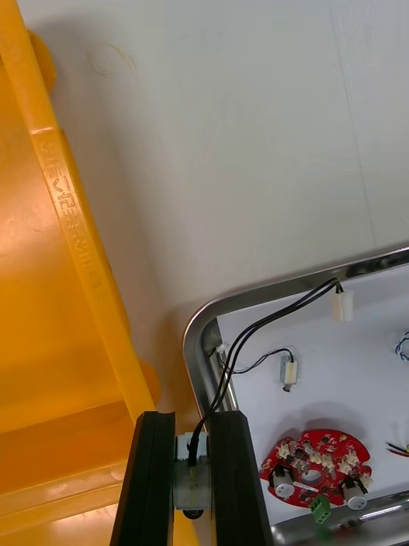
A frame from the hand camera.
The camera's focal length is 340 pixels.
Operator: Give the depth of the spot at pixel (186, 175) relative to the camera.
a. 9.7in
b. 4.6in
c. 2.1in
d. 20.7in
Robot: a
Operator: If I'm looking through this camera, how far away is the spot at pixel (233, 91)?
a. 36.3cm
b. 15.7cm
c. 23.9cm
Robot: c
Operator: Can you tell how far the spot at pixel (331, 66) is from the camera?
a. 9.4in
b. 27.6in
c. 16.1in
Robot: a
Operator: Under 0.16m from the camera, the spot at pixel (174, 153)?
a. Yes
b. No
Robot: b
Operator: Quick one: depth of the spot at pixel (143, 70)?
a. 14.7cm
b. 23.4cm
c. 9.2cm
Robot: b
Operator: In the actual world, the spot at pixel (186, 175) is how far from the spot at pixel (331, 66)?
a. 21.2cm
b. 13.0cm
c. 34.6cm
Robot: b
